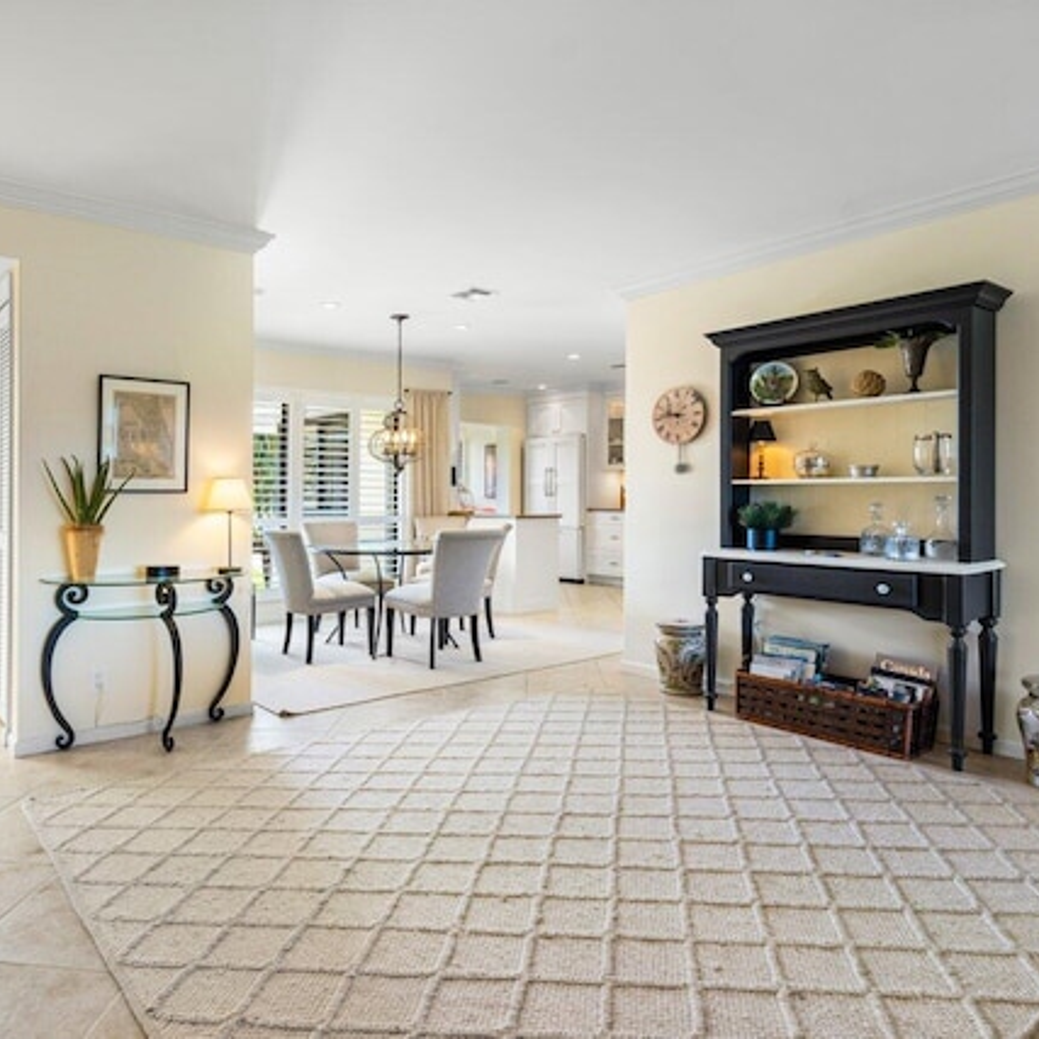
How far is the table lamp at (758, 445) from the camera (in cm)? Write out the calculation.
Endpoints: (762, 418), (762, 478)
True span ≈ 33.5 cm
Span in the image = 478 − 418 = 60 px
Focal length ≈ 790 px
Distance = focal length × true span ÷ span in the image = 790 × 33.5 ÷ 60 = 441.1 cm
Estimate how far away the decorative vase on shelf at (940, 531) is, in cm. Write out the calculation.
Endpoints: (941, 494), (941, 560)
True span ≈ 30.4 cm
Span in the image = 560 − 494 = 66 px
Distance = focal length × true span ÷ span in the image = 790 × 30.4 ÷ 66 = 363.9 cm
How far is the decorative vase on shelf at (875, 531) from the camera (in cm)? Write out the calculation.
Endpoints: (878, 501), (870, 555)
True span ≈ 26.9 cm
Span in the image = √((878 − 870)² + (555 − 501)²) = 55 px
Distance = focal length × true span ÷ span in the image = 790 × 26.9 ÷ 55 = 386.4 cm
